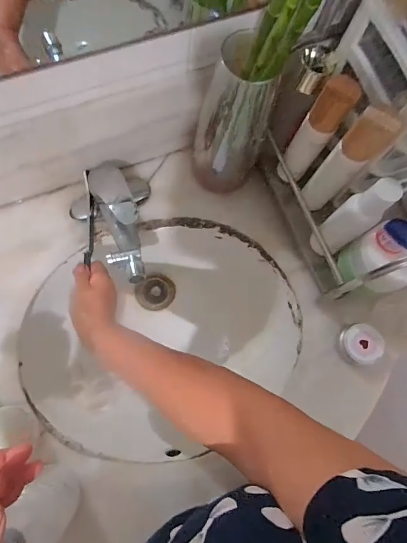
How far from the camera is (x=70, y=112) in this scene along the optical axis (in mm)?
434

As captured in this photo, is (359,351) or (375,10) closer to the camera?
(375,10)

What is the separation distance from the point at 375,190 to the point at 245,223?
205 millimetres

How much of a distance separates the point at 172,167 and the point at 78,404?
0.408 m

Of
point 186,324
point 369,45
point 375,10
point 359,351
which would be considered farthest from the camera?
point 186,324

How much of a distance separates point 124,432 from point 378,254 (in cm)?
42.9

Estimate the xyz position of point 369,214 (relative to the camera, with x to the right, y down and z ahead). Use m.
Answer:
(0.182, -0.062, 0.423)

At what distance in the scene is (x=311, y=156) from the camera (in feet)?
1.605

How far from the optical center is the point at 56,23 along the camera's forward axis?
2.446 feet

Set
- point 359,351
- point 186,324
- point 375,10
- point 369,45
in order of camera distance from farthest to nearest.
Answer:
point 186,324 > point 359,351 > point 369,45 > point 375,10

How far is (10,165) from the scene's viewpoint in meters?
0.468

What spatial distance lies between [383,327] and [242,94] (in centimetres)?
36.2

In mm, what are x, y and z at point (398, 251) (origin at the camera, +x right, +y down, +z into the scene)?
(210, -21, 416)

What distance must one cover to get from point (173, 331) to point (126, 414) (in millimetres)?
179

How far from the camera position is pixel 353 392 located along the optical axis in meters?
0.502

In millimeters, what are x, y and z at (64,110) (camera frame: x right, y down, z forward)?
(-170, -194, 428)

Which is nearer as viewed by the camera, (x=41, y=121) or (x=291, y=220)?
(x=41, y=121)

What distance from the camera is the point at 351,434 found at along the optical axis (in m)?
0.492

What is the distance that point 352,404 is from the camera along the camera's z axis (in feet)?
1.639

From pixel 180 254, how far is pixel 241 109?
35.0 centimetres

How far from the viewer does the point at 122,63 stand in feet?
1.306

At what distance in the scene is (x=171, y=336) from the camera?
684mm

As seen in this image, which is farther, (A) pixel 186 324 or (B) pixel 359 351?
(A) pixel 186 324
